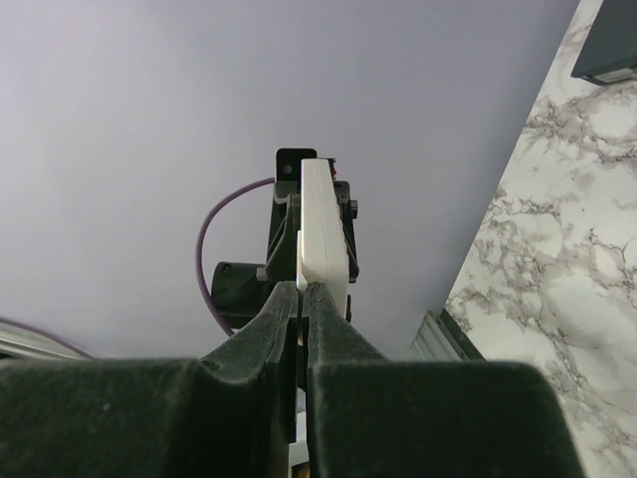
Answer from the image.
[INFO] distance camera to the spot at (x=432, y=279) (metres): 0.770
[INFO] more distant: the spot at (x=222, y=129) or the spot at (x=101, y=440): spot at (x=222, y=129)
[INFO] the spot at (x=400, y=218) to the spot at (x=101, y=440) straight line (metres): 0.726
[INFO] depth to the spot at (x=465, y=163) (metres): 0.710
